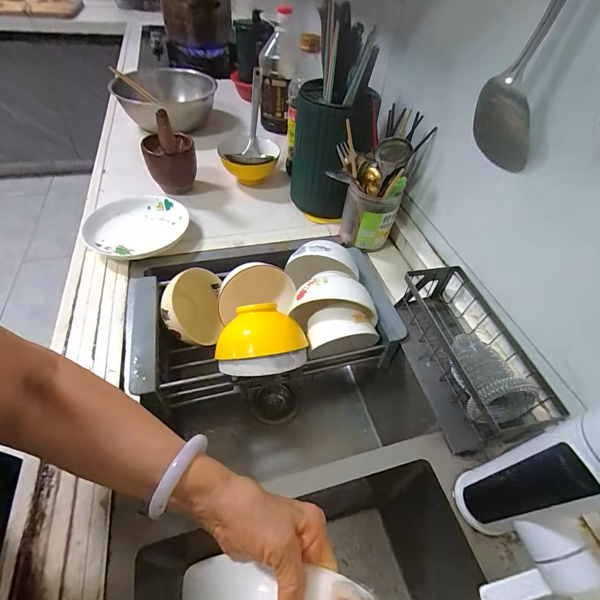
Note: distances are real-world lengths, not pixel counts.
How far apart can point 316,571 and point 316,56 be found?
0.76m

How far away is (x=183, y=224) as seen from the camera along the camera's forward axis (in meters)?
0.62

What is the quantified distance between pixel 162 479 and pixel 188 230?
0.47 m

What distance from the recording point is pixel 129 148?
0.91 metres

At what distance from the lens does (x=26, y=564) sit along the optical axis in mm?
306

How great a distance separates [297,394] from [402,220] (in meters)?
0.41

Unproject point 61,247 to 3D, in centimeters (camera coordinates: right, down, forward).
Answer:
(-125.4, -27.5, 171.0)

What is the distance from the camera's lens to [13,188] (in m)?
1.78

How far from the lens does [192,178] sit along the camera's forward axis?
2.272 ft

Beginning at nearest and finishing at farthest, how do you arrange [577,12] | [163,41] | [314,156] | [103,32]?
1. [577,12]
2. [314,156]
3. [163,41]
4. [103,32]

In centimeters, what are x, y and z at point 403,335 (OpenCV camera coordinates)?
(16.0, 5.5, 50.4)

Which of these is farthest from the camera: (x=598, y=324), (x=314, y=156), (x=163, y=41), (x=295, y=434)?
(x=163, y=41)

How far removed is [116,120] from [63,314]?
650 mm

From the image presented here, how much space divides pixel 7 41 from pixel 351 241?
6.876 feet

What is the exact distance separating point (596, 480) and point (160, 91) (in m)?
1.11

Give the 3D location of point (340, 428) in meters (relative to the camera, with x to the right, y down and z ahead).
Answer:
(0.078, 0.248, 0.630)

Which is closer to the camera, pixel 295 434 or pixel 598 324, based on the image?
pixel 598 324

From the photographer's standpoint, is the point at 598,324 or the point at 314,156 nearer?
the point at 598,324

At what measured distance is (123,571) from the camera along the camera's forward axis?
0.31 metres

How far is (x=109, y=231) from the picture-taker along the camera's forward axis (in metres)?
0.64

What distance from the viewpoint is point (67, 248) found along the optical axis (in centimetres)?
167.2

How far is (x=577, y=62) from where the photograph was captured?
32.5cm

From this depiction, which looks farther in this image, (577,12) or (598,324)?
(598,324)
